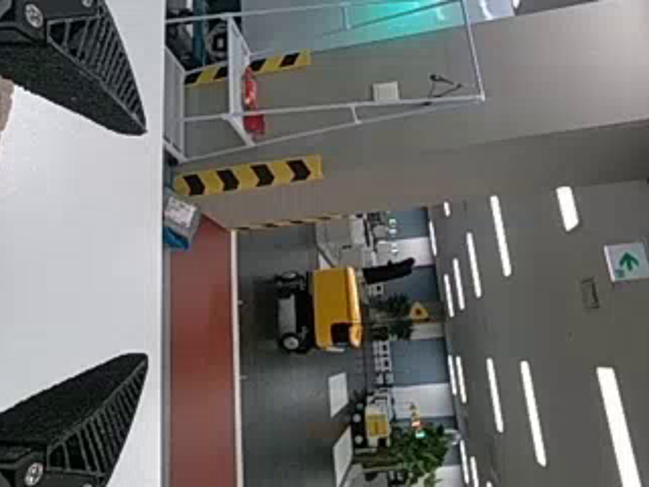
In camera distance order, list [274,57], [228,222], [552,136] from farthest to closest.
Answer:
[228,222] → [274,57] → [552,136]

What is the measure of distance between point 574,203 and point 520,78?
6.822 ft

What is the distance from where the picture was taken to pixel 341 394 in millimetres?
7422

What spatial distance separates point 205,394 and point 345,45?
2.087 metres

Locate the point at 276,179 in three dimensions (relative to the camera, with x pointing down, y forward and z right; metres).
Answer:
(-0.327, 2.255, -0.245)

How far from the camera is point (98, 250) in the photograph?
44.7 cm

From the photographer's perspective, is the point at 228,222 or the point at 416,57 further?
the point at 228,222

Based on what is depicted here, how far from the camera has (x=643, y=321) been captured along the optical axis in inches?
114.12

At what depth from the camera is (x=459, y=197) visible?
2.723 m

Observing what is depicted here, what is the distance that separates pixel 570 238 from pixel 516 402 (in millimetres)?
3592

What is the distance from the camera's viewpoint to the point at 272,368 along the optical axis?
151.60 inches

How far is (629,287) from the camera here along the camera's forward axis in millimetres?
3039

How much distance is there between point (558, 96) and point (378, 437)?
290.05 inches

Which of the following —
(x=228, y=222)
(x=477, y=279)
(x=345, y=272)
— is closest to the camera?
(x=228, y=222)

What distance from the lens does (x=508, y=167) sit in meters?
2.353

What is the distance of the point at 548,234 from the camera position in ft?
14.650

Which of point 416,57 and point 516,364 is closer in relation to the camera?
point 416,57

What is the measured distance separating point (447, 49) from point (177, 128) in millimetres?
1449

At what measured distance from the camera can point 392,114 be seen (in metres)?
2.207

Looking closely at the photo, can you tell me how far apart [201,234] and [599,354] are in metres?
3.291

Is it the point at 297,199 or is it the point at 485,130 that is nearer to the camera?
the point at 485,130

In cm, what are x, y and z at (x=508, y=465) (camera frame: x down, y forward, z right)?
(375.3, 742.1, 309.5)

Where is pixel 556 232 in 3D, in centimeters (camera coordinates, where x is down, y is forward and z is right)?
(-10.8, 425.2, 224.1)
